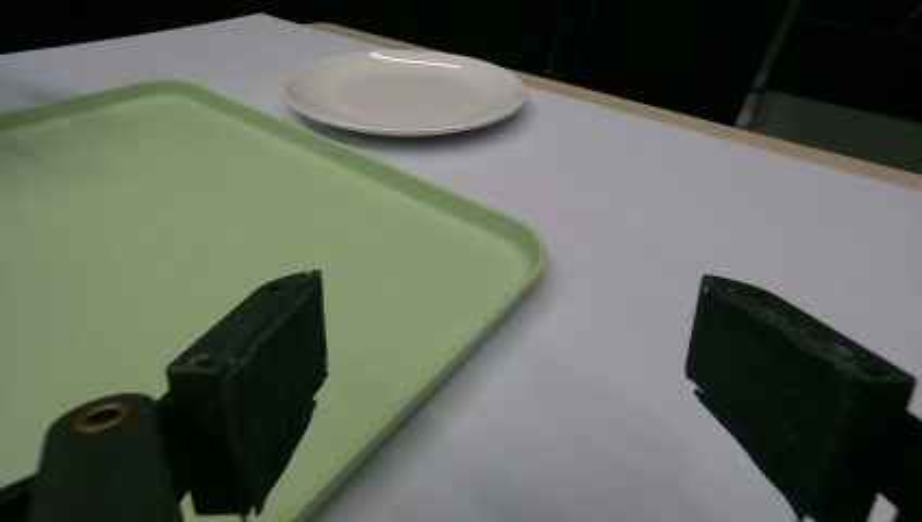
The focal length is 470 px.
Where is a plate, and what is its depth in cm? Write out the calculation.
Location: (407, 92)
Edge pixels: (288, 93), (527, 93)
Apparent size = 527 - 288 = 239 px
Actual size ≈ 19.7 cm
Distance = focal length · actual size / apparent size = 470 · 19.7 / 239 = 38.7 cm
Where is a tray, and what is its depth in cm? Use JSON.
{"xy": [512, 246], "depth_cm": 24.8}
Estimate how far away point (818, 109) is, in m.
1.38
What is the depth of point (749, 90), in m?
1.40
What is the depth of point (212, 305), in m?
0.21
